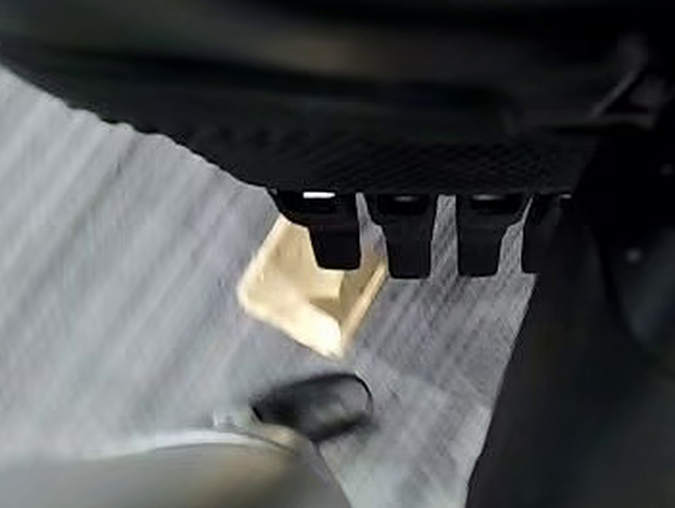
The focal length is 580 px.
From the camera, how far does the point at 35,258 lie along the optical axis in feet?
2.086

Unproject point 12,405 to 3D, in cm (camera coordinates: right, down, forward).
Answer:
(-29.8, 14.6, 60.9)

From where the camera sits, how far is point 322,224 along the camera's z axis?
0.150 m

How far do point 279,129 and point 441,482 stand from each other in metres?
0.569

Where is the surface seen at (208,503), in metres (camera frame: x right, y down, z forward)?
(-0.024, 0.047, 0.112)

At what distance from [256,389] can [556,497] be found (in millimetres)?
565

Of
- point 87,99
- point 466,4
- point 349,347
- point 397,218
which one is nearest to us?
point 466,4

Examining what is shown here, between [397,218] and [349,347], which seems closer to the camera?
[397,218]

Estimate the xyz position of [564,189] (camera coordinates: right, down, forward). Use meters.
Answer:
(0.037, -0.011, 0.092)

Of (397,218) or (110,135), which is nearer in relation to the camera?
(397,218)

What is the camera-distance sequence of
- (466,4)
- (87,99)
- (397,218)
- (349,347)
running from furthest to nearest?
1. (349,347)
2. (397,218)
3. (87,99)
4. (466,4)

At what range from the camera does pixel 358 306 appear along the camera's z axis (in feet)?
1.985

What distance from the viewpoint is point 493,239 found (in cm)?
15.8

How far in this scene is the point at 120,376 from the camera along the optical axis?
23.92 inches

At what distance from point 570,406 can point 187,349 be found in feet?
1.925

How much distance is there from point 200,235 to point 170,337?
105 mm

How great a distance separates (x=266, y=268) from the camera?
2.018ft

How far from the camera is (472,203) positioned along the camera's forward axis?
140 mm

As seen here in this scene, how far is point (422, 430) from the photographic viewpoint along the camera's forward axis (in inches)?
22.99

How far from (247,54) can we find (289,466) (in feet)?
0.374

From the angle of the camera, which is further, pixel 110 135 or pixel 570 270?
pixel 110 135

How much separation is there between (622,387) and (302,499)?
100 millimetres

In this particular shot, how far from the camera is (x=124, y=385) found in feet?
1.987
